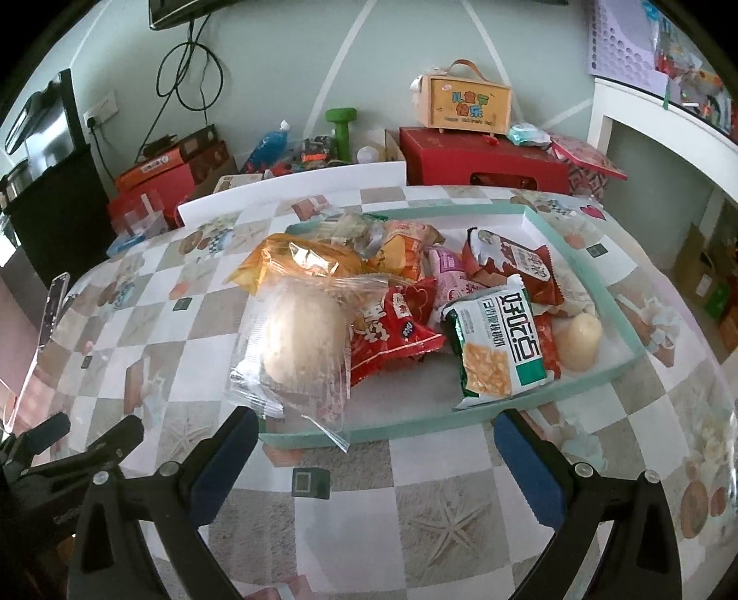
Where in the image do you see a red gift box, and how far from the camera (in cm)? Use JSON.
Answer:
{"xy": [485, 156], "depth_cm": 42.1}

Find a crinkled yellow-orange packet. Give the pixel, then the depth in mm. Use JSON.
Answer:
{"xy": [295, 263], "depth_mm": 180}

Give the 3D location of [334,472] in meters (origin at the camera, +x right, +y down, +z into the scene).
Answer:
(-0.024, 0.090, 0.157)

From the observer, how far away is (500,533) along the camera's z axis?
0.395 feet

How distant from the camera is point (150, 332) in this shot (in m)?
0.242

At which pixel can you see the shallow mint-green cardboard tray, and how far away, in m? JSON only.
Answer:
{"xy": [602, 306], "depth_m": 0.197}

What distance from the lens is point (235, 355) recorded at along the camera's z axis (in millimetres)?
218

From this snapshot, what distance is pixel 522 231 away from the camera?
0.303m

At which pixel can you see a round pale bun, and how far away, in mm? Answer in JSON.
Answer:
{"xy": [300, 341], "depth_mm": 134}

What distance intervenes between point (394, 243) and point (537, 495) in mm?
197

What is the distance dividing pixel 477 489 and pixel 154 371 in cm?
28.4

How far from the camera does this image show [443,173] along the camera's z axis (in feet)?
1.436

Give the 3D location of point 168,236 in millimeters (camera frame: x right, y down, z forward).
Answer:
(-338, -147, 362)

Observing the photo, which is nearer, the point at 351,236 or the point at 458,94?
the point at 351,236

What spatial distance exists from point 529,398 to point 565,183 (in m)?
0.541

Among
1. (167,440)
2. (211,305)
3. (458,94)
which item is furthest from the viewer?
(458,94)

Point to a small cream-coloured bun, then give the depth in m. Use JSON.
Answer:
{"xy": [581, 341], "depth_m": 0.164}

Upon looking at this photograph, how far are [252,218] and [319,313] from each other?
0.302 meters

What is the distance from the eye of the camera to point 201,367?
8.33 inches

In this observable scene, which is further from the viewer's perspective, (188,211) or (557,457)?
(188,211)

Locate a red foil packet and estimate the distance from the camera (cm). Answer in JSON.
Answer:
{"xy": [396, 323], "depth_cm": 15.8}

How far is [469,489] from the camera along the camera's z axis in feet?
0.468

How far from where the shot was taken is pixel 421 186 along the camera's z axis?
0.385 m
